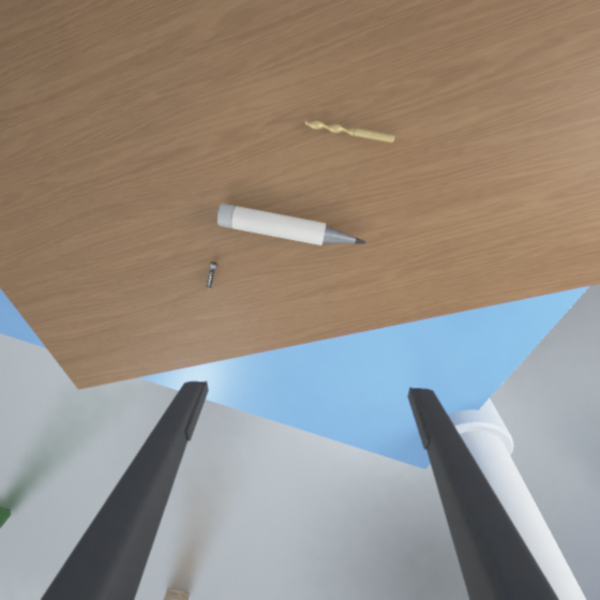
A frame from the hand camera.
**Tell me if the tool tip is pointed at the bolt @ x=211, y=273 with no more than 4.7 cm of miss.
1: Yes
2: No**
2

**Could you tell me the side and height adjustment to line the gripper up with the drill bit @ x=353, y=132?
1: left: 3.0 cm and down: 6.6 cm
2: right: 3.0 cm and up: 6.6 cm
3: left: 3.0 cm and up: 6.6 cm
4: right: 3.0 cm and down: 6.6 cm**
2

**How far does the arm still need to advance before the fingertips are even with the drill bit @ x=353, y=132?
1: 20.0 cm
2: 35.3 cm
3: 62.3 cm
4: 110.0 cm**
1

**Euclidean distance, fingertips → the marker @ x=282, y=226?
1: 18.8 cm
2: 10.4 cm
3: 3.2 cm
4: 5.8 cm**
1

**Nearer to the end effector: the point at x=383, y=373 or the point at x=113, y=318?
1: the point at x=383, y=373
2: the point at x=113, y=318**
1

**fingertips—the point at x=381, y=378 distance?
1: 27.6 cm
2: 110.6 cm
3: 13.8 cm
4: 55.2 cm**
1

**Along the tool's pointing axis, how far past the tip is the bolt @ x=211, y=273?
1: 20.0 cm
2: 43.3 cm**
1

